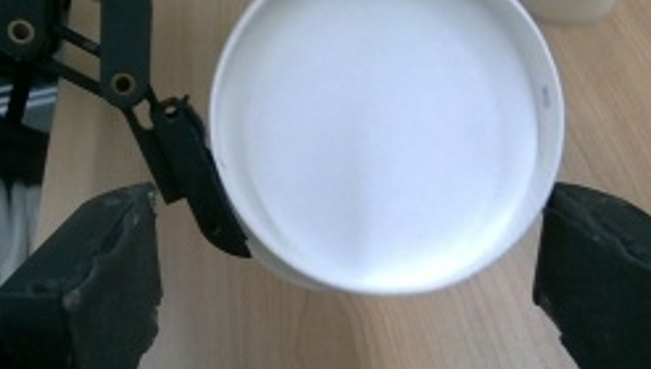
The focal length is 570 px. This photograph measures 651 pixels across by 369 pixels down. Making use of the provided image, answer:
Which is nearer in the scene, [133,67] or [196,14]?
[133,67]

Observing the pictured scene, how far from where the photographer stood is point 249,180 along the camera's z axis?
110mm

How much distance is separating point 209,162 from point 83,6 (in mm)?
290

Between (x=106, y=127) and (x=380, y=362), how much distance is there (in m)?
0.185

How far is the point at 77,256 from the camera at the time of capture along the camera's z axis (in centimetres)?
7.4

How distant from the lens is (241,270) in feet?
0.786

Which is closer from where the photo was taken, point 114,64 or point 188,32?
point 114,64

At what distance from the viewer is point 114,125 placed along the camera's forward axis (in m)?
0.295

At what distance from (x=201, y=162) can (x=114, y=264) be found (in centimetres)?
4.8

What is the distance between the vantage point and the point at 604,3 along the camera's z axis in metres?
0.295

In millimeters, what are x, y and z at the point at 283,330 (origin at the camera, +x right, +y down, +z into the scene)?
(-17, 57, 222)

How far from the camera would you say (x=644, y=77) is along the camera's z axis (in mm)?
278

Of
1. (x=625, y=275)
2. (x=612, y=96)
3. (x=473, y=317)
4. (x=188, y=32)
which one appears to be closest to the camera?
(x=625, y=275)

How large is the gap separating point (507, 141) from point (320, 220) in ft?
0.124

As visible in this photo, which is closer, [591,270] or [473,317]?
[591,270]

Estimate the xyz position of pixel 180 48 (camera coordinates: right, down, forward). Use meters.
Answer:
(-0.083, -0.078, 0.325)

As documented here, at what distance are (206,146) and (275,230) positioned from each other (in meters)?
0.028

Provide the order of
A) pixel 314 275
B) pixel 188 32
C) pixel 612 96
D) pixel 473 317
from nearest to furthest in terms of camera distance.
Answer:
1. pixel 314 275
2. pixel 473 317
3. pixel 612 96
4. pixel 188 32

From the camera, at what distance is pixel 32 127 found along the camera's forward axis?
324 millimetres

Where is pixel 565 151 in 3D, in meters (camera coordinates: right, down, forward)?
(0.106, -0.015, 0.258)

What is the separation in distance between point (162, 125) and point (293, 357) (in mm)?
125

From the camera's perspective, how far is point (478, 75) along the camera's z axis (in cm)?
9.3

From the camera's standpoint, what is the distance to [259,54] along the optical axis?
4.29 inches
